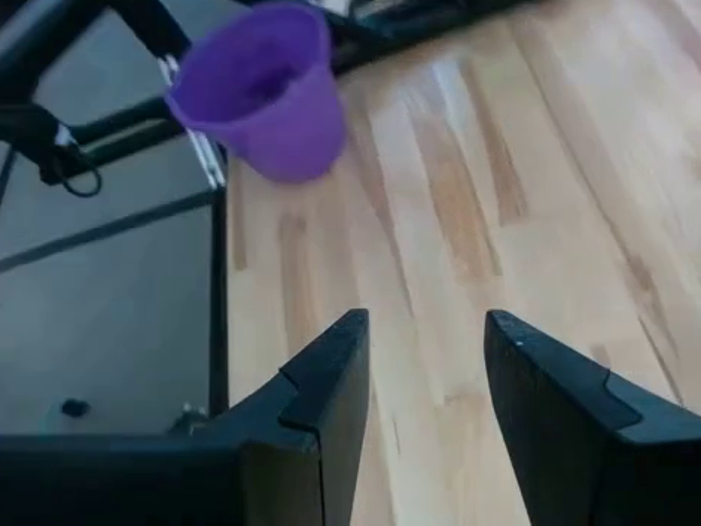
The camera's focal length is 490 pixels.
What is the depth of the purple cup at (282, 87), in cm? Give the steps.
Real size ≈ 16.7 cm
Edges: (205, 40), (345, 127)
Size in pixels = sqrt((345 - 205)^2 + (127 - 40)^2) = 165 px
Depth = focal length * real size / size in pixels = 490 * 16.7 / 165 = 49.6 cm
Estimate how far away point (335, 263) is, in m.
0.48
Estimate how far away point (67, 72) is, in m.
2.48
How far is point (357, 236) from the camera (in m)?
0.49
